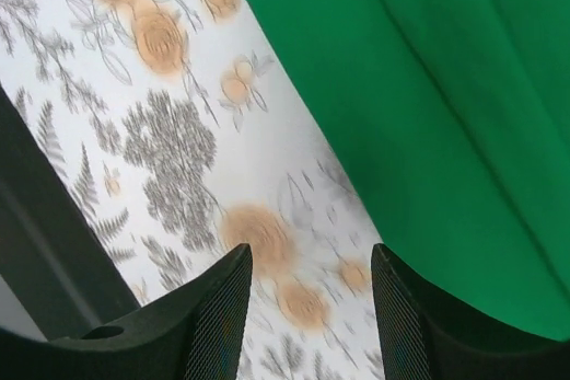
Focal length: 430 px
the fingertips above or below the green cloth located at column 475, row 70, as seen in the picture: below
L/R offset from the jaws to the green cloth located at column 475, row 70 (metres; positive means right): +0.058
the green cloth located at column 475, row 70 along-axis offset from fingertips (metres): 0.051
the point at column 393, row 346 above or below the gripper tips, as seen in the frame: below
